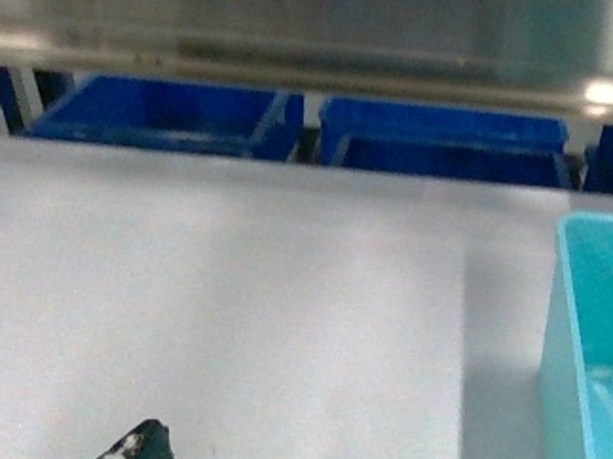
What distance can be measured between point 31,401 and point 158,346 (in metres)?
0.068

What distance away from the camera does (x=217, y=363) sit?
423mm

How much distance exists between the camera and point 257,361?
0.422m

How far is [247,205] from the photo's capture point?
0.543 metres

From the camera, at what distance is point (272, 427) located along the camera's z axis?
15.17 inches

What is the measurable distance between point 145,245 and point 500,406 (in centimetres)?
25.0

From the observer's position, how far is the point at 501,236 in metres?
0.506

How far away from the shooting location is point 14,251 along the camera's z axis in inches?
20.09

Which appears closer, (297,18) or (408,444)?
(408,444)

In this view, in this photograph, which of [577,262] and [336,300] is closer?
[577,262]

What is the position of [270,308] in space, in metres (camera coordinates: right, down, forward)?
(-0.021, 0.047, 0.457)

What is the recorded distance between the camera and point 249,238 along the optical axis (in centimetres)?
51.2

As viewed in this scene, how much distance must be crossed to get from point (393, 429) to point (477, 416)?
44 millimetres

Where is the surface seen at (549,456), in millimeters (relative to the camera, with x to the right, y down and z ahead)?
(113, 107, 345)

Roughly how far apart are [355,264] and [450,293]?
0.208 ft

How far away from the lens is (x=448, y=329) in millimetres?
436

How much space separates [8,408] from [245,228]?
183 mm

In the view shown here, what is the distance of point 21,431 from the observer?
0.395 meters

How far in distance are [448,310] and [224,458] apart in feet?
0.516

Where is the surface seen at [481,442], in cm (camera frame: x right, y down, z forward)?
(8.6, 10.7, 36.9)
